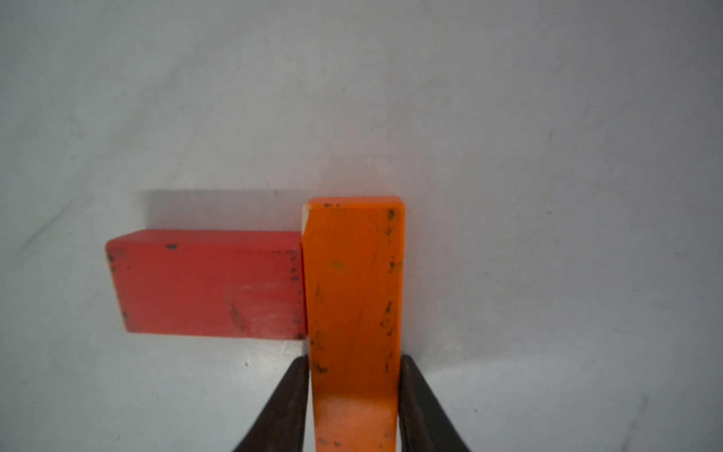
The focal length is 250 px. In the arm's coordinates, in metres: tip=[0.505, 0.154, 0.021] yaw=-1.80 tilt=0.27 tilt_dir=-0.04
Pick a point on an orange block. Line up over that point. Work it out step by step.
Orange block: pixel (351, 282)
Going straight down, the gripper lands at: (354, 370)
Error right in the picture ≈ 0.000 m
Error up in the picture ≈ 0.040 m
Picture right, in the arm's axes = (cos(yaw), sin(yaw)) = (cos(-1.80), sin(-1.80)) = (-0.227, -0.974)
Picture up, in the arm's axes = (-sin(yaw), cos(yaw)) = (0.974, -0.227)
Move = error right · picture right + error up · picture up = 0.000 · (-0.227, -0.974) + 0.040 · (0.974, -0.227) = (0.039, -0.009) m
New position = tip + move = (0.505, 0.154) + (0.039, -0.009) = (0.544, 0.145) m
Length of the move = √(0.039² + (-0.009)²) = 0.040 m
Already lined up (within 0.02 m)? 0.040 ≥ 0.02, so no
